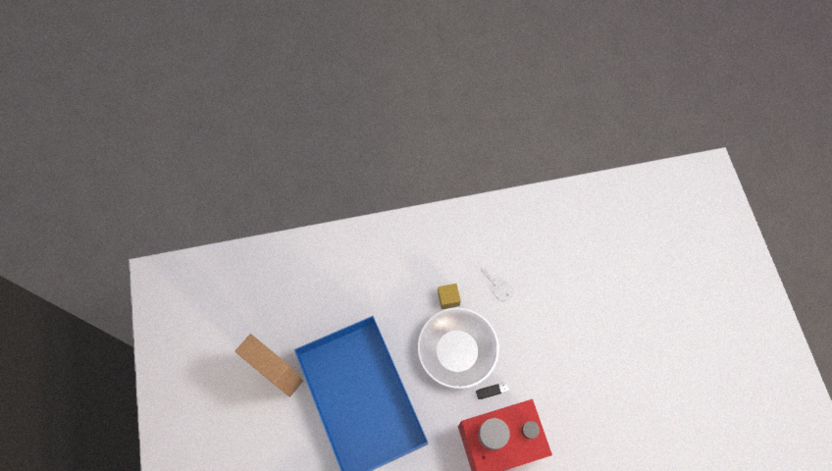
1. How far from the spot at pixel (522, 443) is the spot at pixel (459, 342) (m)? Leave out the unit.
0.177
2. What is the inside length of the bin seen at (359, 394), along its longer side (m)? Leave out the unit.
0.186
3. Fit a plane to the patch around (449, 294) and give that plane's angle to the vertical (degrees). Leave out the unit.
90
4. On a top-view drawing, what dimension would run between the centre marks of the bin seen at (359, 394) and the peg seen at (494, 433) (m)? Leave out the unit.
0.182
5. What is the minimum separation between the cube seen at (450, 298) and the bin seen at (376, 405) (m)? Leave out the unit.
0.097
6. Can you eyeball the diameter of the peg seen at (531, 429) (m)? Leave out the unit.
0.021
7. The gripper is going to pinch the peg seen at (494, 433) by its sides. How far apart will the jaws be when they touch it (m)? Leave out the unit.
0.037
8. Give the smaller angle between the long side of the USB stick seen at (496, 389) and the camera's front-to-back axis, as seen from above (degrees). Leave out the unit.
74
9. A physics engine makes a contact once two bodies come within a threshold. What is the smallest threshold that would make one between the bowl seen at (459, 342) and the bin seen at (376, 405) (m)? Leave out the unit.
0.035
